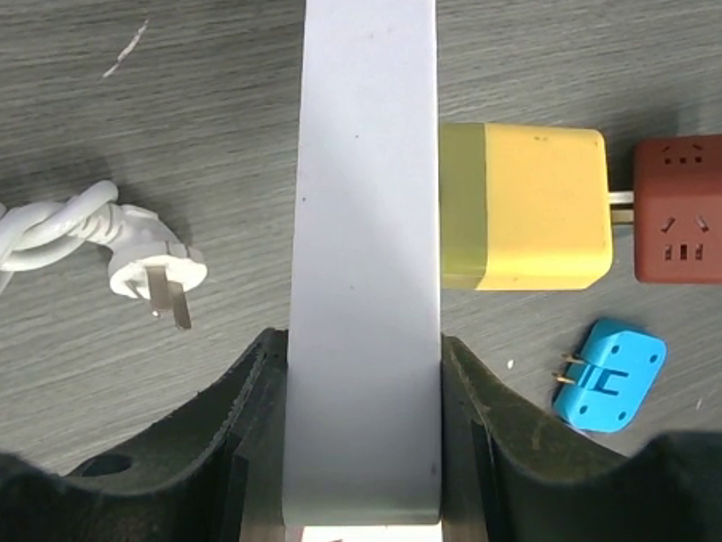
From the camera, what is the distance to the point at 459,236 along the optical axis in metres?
0.154

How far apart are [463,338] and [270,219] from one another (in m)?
0.123

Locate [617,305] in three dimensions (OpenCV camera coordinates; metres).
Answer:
(0.148, 0.020, 0.356)

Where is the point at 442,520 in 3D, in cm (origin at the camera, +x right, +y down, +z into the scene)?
(1.5, 4.7, 11.8)

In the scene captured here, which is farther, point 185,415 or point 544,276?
point 544,276

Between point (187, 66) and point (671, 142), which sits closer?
point (187, 66)

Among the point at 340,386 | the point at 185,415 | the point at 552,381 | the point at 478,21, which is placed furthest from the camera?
the point at 552,381

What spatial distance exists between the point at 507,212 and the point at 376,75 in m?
0.047

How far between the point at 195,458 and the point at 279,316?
197mm

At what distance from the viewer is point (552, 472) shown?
0.214 ft

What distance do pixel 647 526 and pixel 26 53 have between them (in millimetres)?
217

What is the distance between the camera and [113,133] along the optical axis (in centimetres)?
21.6

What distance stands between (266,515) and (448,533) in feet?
0.109

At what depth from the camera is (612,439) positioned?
404 mm

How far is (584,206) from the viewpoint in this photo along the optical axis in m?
0.157

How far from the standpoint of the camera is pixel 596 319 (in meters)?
0.353

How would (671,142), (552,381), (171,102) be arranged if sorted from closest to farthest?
(171,102) → (671,142) → (552,381)

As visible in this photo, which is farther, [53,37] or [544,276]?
[53,37]

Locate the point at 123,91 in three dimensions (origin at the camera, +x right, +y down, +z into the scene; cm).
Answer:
(-8.0, -6.1, 21.2)

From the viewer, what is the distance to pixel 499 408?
0.093 metres

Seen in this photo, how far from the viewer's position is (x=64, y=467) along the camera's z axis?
0.258 metres

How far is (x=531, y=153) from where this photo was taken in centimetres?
16.0

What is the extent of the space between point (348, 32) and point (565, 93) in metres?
0.170
